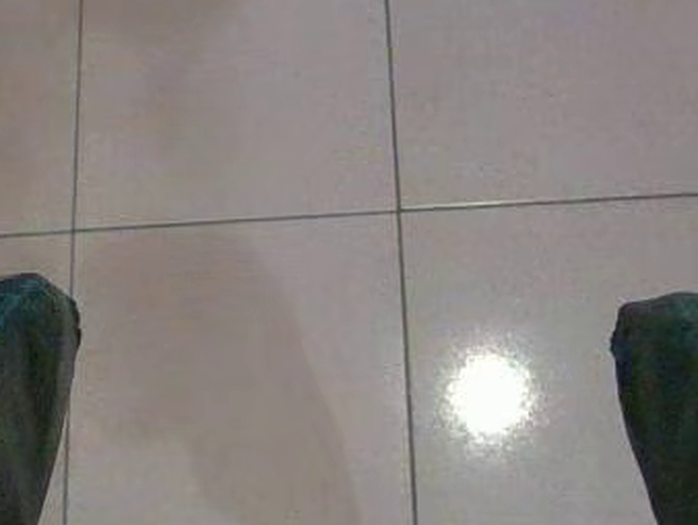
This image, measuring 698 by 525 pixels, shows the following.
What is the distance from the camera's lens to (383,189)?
756 millimetres

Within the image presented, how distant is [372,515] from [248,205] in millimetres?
292

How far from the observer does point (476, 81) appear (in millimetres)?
778

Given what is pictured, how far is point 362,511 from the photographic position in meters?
0.664

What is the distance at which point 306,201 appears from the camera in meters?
0.757

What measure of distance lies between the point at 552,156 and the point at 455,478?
293 millimetres

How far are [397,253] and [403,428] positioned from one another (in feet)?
0.499

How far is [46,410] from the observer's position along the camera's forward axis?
0.290 feet

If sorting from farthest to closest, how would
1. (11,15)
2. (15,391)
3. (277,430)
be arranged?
(11,15)
(277,430)
(15,391)

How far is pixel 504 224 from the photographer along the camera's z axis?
73.6cm

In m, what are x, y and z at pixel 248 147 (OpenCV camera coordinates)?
(-0.092, -0.104, 0.775)

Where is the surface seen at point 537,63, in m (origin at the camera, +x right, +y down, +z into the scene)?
(0.170, -0.179, 0.780)

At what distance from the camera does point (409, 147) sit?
0.764 m

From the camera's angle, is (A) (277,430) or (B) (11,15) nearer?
(A) (277,430)

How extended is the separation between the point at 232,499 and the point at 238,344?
13.1 cm

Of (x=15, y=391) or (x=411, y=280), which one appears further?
(x=411, y=280)

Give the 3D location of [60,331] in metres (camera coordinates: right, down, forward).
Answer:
(-0.033, 0.008, 0.094)

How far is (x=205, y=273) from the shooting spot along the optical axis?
0.744 m

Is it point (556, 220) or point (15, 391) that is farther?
point (556, 220)

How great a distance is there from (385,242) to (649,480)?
0.646m

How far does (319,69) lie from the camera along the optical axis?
0.793 meters

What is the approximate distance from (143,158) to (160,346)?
180 millimetres

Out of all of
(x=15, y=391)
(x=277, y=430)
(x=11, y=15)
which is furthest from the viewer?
(x=11, y=15)
